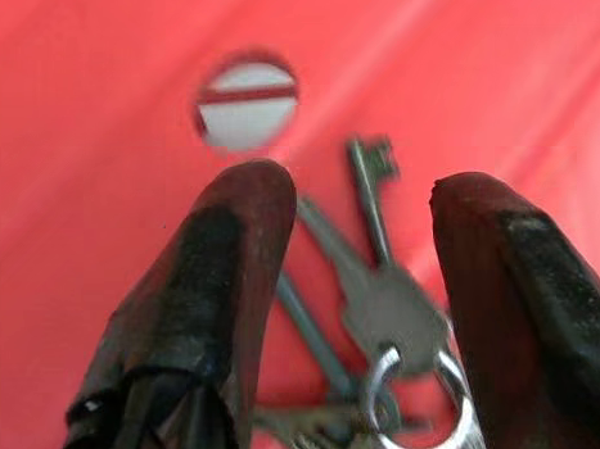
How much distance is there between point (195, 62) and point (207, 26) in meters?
0.011

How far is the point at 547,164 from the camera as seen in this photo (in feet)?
0.424

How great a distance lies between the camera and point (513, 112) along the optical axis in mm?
133

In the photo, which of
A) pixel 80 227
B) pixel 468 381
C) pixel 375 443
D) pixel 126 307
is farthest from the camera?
pixel 80 227

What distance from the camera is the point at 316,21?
0.142 meters

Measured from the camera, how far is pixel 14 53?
0.467 feet

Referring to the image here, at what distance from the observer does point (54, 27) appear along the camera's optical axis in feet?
0.470

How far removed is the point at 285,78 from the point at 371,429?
0.090 meters

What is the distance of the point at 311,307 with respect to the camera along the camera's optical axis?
12.2 centimetres

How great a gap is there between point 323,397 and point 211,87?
3.34 inches

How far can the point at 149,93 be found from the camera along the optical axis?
5.54 inches

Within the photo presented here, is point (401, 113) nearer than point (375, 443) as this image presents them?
No

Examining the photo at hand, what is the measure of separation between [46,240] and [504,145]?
118mm

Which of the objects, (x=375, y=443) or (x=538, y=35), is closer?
(x=375, y=443)

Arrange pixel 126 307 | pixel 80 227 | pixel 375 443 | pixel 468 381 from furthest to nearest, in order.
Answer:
pixel 80 227
pixel 375 443
pixel 468 381
pixel 126 307

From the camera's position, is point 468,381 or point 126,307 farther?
point 468,381

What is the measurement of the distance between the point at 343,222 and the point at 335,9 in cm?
6.2

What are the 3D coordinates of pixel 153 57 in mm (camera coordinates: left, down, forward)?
(40, -46, 142)

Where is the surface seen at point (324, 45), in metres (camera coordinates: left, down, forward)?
(-0.007, -0.050, 0.141)

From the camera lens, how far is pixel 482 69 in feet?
0.447

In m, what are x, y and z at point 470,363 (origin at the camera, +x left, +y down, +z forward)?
(-0.027, 0.022, 0.080)

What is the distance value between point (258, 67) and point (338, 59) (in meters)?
0.022

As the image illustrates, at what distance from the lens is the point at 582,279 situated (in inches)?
2.35
